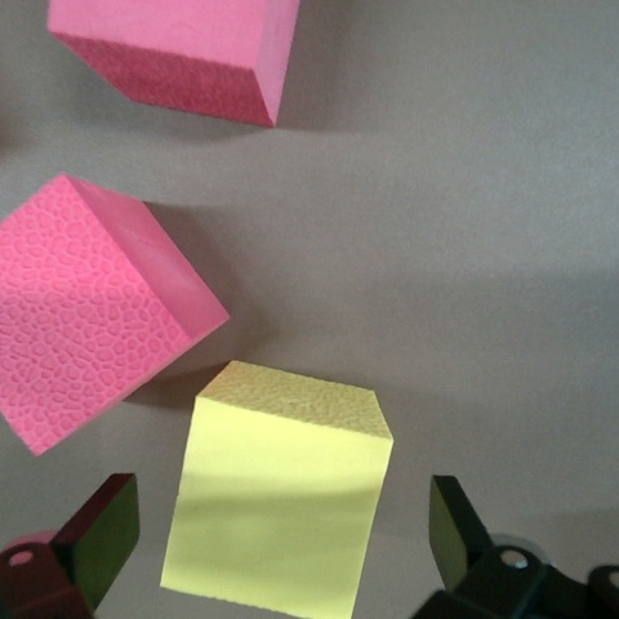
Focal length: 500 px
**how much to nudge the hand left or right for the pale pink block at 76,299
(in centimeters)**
Left: 5.8 cm.

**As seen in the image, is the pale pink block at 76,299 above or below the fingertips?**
Above.

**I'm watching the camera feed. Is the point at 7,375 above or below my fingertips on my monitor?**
Above.

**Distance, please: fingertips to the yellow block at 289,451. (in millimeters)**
Approx. 28 mm.

